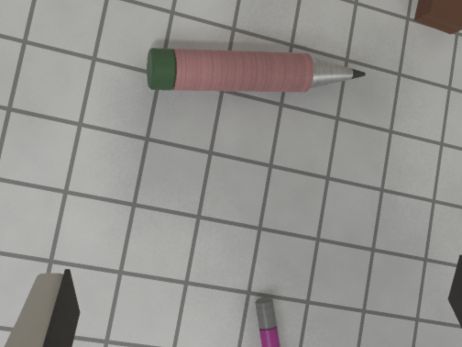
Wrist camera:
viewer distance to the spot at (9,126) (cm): 25.0
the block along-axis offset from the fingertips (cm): 19.3
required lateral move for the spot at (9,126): left
